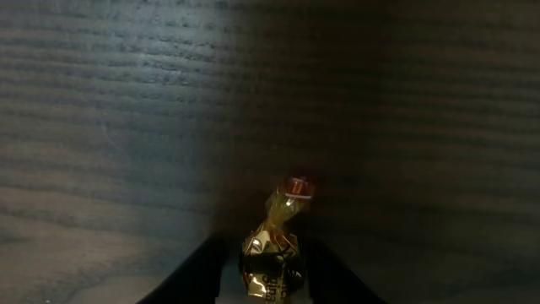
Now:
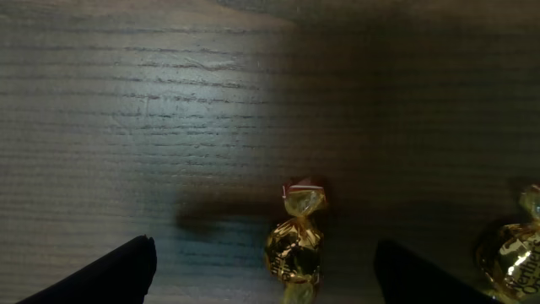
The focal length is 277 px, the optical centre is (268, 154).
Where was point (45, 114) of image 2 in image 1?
out of view
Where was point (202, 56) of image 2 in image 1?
out of view
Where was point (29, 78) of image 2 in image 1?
out of view
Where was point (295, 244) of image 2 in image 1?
moved
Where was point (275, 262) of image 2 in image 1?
moved
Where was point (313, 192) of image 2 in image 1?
moved
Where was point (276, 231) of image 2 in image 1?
moved
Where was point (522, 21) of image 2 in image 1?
out of view
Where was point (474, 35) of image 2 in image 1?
out of view
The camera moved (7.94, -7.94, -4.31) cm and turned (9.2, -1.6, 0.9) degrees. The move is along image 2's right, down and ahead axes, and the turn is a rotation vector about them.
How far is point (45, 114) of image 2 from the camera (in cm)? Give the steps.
Same point in image 1: out of view, so can't triangulate
Estimated depth ~ 10.3 cm
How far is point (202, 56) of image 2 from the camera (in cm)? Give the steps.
Same point in image 1: out of view, so can't triangulate
Estimated depth ~ 9.8 cm
